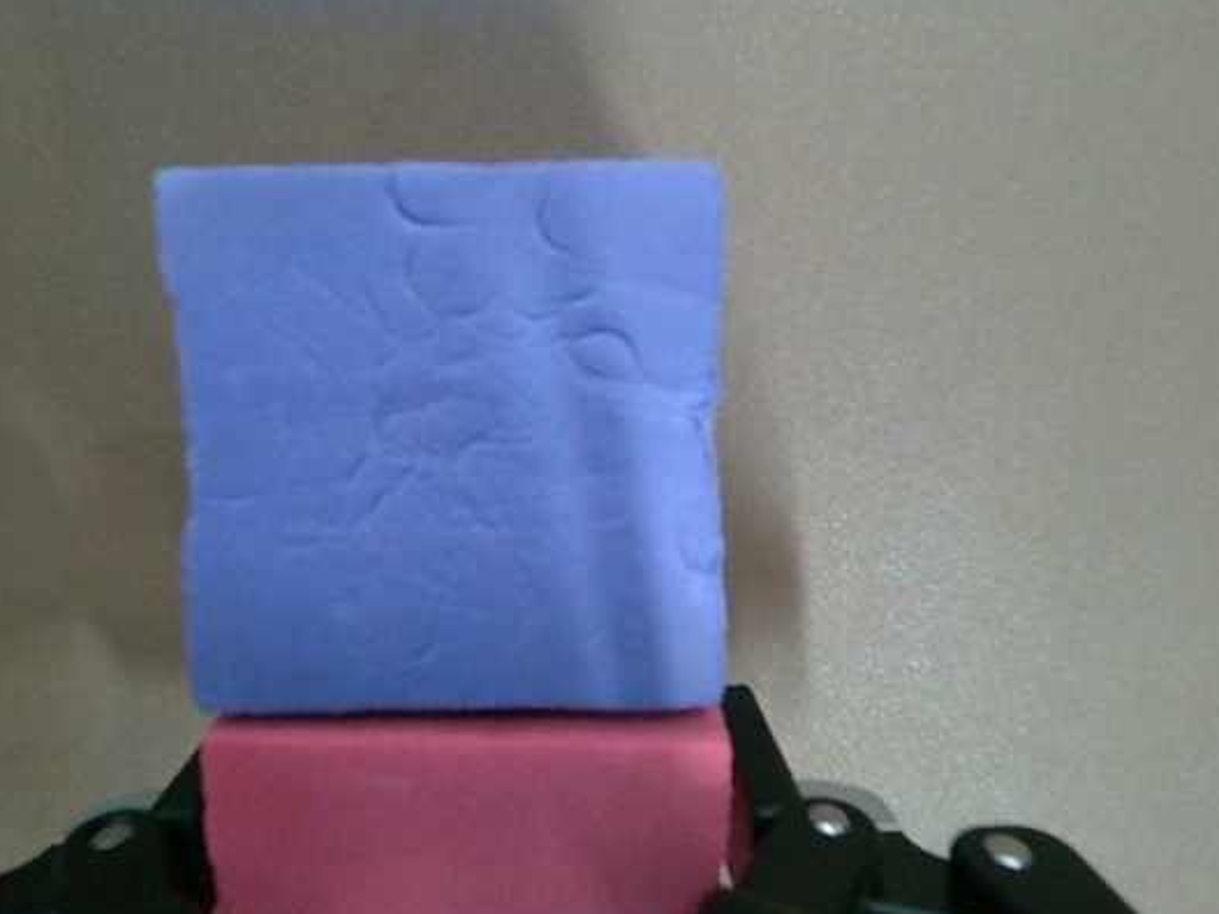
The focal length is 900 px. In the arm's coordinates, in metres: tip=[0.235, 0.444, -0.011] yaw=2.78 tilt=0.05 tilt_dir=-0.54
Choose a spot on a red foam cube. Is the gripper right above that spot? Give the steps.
Red foam cube: at (468, 827)
Where the gripper would land: (497, 713)
Error right in the picture ≈ 0.004 m
Error up in the picture ≈ 0.019 m (measured parallel to the ground, though from here the point appears below the landing spot)
Picture right, in the arm's axes = (cos(yaw), sin(yaw)) = (cos(2.78), sin(2.78)) = (-0.935, 0.354)
Picture up, in the arm's axes = (-sin(yaw), cos(yaw)) = (-0.354, -0.935)
Move = error right * picture right + error up * picture up = 0.004 * (-0.935, 0.354) + 0.019 * (-0.354, -0.935) = (-0.010, -0.016) m
New position = tip + move = (0.235, 0.444) + (-0.010, -0.016) = (0.225, 0.428) m
Length of the move = sqrt((-0.010)^2 + (-0.016)^2) = 0.019 m
Lined up (within 0.02 m)? 0.019 < 0.02, so yes
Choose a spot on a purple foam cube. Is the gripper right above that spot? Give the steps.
Purple foam cube: at (449, 443)
Where the gripper would land: (497, 713)
Error right in the picture ≈ 0.003 m
Error up in the picture ≈ 0.061 m
Picture right, in the arm's axes = (cos(yaw), sin(yaw)) = (cos(2.78), sin(2.78)) = (-0.935, 0.354)
Picture up, in the arm's axes = (-sin(yaw), cos(yaw)) = (-0.354, -0.935)
Move = error right * picture right + error up * picture up = 0.003 * (-0.935, 0.354) + 0.061 * (-0.354, -0.935) = (-0.024, -0.056) m
New position = tip + move = (0.235, 0.444) + (-0.024, -0.056) = (0.211, 0.388) m
Length of the move = sqrt((-0.024)^2 + (-0.056)^2) = 0.061 m
Lined up (within 0.02 m)? 0.061 >= 0.02, so no
